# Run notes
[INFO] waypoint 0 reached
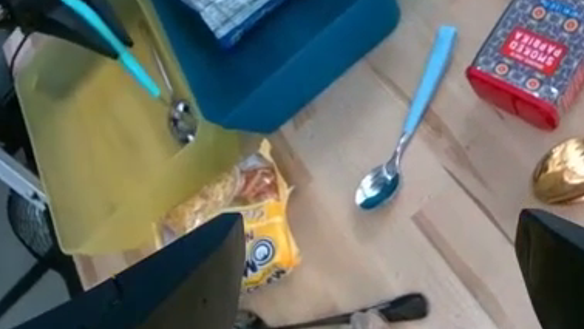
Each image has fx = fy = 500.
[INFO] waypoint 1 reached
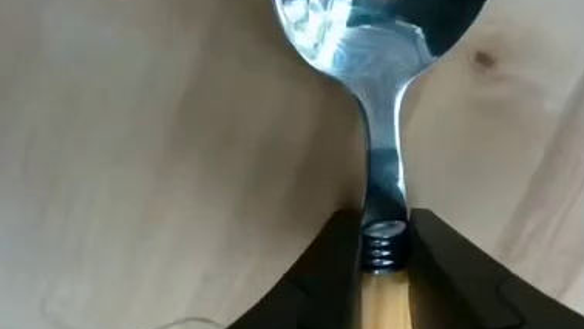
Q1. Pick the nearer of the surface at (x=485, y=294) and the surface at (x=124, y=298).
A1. the surface at (x=485, y=294)

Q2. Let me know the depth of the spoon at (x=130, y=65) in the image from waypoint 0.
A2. 0.443 m

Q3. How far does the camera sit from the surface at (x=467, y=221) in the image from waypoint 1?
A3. 0.104 m

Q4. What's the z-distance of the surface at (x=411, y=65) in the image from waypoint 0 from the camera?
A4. 0.401 m

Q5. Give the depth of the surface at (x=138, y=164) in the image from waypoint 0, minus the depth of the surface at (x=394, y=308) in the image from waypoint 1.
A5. 0.447 m

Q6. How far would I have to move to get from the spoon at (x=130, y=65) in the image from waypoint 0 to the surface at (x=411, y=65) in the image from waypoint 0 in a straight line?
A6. 0.238 m

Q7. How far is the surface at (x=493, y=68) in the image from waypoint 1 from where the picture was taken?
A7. 0.092 m

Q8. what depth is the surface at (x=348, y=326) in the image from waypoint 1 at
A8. 0.062 m

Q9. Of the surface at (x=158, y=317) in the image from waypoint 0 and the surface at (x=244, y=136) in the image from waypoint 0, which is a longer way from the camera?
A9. the surface at (x=244, y=136) in the image from waypoint 0

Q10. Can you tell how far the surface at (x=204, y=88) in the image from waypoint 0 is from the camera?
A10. 0.447 m

